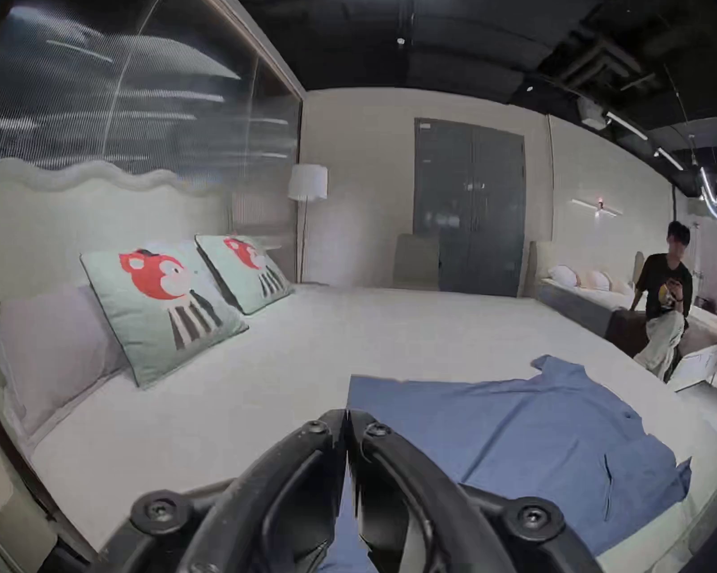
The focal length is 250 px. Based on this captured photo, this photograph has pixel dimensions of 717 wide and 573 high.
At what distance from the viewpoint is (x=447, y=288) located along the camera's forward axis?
2.97 meters

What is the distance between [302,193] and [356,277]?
4.039 feet

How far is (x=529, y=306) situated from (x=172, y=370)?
1.55m

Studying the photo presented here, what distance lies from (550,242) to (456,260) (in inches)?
51.81

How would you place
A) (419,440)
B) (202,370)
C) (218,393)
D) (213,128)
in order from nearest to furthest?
(419,440)
(218,393)
(202,370)
(213,128)

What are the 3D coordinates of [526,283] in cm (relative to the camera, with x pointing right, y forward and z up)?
(212.6, 278.9, 7.7)

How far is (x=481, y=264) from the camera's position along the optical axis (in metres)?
2.87

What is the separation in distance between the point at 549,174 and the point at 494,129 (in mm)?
923

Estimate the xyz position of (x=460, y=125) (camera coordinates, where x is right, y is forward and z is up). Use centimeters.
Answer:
(123.1, 256.1, 197.3)

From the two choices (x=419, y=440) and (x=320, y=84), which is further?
(x=320, y=84)

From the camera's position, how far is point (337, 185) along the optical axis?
285.3 cm

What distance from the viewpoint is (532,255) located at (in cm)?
265.1

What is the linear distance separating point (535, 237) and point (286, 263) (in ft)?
9.95

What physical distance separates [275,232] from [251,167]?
2.336 ft

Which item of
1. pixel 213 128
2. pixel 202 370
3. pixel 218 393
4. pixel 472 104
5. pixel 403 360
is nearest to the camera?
pixel 218 393

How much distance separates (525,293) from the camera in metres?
2.81

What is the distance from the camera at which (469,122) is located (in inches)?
99.88

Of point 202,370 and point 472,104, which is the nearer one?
point 202,370

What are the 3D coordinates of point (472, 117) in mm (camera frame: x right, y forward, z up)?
(1401, 2516, 2116)

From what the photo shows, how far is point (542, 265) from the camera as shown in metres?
2.53

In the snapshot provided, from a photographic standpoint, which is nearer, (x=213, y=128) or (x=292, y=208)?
(x=213, y=128)

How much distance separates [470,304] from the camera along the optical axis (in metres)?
1.18

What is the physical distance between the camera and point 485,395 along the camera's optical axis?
1.495 ft
